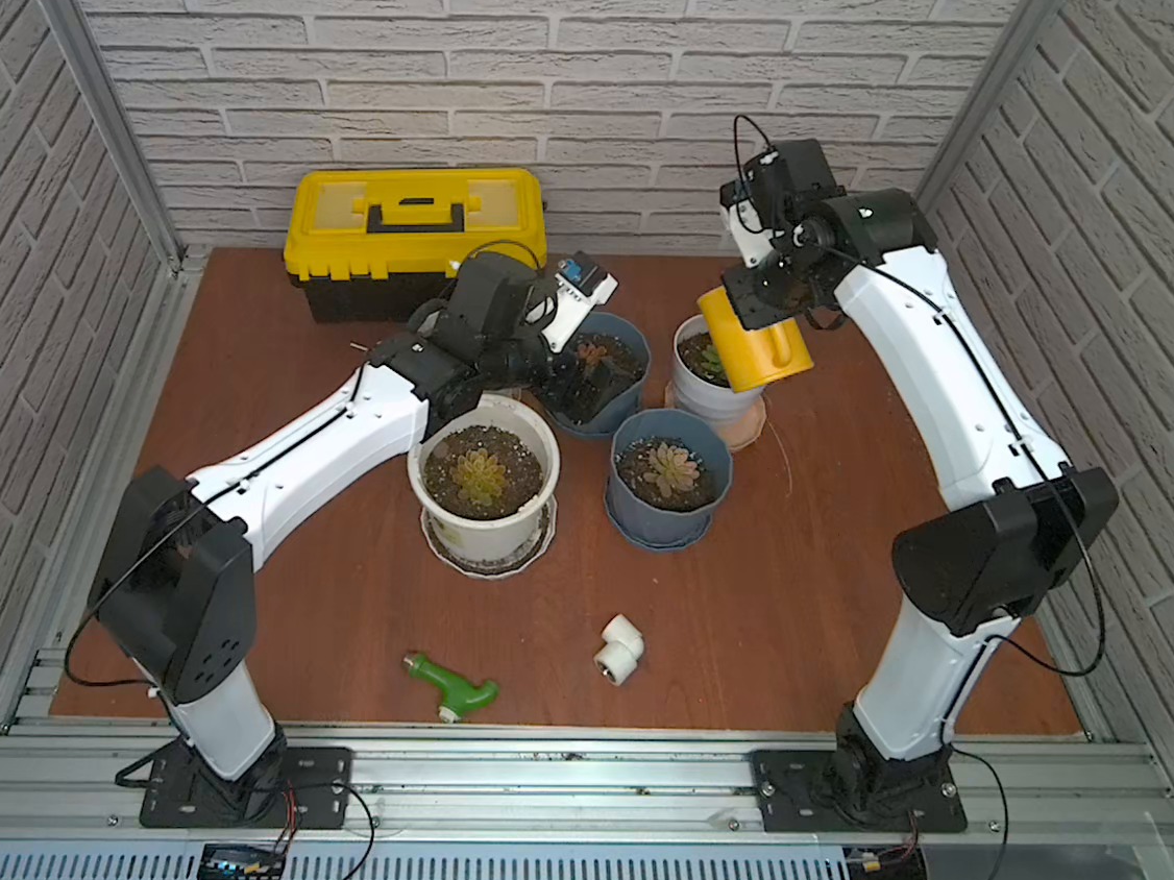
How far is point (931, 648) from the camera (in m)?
0.558
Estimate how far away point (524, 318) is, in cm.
66.0
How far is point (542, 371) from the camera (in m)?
0.715
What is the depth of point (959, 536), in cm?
48.2
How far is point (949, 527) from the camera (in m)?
0.488
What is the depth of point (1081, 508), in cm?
46.4
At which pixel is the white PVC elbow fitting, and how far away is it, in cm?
(624, 644), 82.0 cm
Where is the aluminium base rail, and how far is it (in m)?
(405, 788), 0.770 m
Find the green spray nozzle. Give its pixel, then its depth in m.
(460, 698), 0.802 m
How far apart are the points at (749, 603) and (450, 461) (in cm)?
38.2
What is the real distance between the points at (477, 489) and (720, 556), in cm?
31.8
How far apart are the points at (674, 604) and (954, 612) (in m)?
0.412
